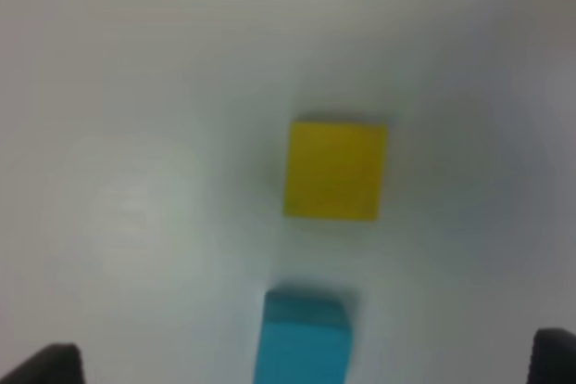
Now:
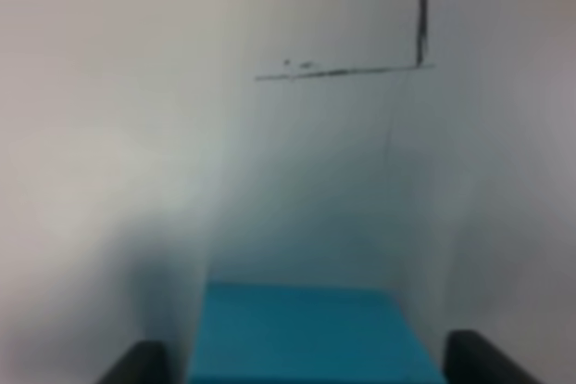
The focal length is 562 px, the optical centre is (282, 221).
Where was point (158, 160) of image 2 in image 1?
[230, 254]
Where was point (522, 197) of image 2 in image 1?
[385, 275]
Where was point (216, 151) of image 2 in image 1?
[254, 251]
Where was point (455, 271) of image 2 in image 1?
[356, 306]
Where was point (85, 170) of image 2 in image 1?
[200, 256]
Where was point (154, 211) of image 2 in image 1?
[227, 275]
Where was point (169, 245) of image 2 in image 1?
[232, 289]
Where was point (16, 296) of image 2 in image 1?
[167, 308]
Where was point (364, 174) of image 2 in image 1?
[316, 263]
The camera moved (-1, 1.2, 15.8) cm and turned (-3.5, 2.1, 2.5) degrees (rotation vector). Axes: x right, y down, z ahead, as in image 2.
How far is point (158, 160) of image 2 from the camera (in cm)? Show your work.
In image 1: (230, 254)
Lens distortion: small
Corrected for the turn = (230, 254) rotated by (3.5, -2.1, -2.5) degrees = (210, 222)
Parallax in y = 222 - 160 = 62 px
Pixels from centre = 222 - 221 = 1 px
Depth = (focal length × move down - pixels from centre × move ahead) / parallax = (562 × 1.2 - 1 × 15.8) / 62 = (674.4 - 15.8) / 62 = 658.6 / 62 = 10.6 cm
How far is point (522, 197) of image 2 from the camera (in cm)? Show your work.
In image 1: (385, 275)
Lens distortion: small
Corrected for the turn = (385, 275) rotated by (3.5, -2.1, -2.5) degrees = (365, 236)
Parallax in x = 365 - 522 = -157 px
Pixels from centre = 365 - 282 = 83 px
Depth = (focal length × move right - pixels from centre × move ahead) / parallax = (562 × (-1) - 83 × 15.8) / (-157) = (-562 - 1311.4) / (-157) = -1873.4 / (-157) = 11.9 cm
